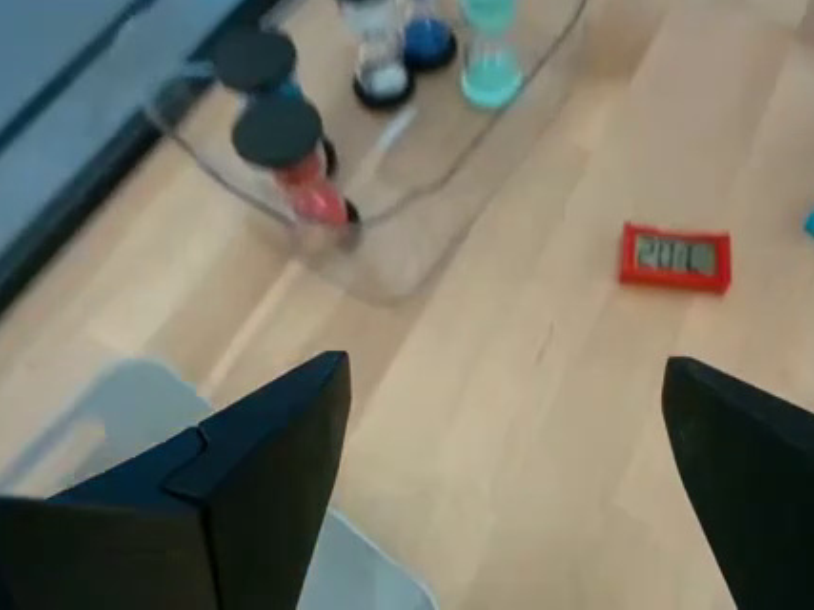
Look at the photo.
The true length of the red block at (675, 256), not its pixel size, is 63 millimetres.
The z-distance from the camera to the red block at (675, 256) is 366 millimetres.
